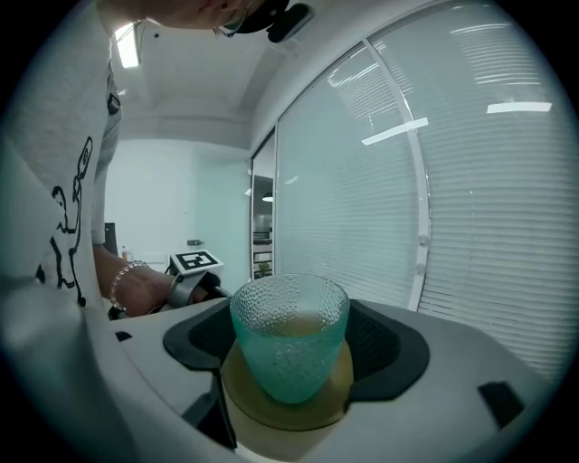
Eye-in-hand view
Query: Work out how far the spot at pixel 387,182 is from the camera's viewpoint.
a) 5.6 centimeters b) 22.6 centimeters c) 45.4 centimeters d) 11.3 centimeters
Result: c) 45.4 centimeters
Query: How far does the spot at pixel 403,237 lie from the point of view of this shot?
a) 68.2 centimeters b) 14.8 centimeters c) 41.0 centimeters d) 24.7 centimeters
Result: c) 41.0 centimeters
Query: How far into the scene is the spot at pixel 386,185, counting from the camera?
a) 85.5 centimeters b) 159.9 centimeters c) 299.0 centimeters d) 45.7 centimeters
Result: d) 45.7 centimeters
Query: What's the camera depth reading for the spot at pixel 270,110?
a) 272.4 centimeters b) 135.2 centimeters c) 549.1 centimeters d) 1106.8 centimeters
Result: b) 135.2 centimeters
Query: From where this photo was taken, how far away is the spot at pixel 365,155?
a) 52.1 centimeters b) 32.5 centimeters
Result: a) 52.1 centimeters
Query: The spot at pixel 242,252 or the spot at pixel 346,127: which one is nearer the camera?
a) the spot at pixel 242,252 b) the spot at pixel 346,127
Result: b) the spot at pixel 346,127
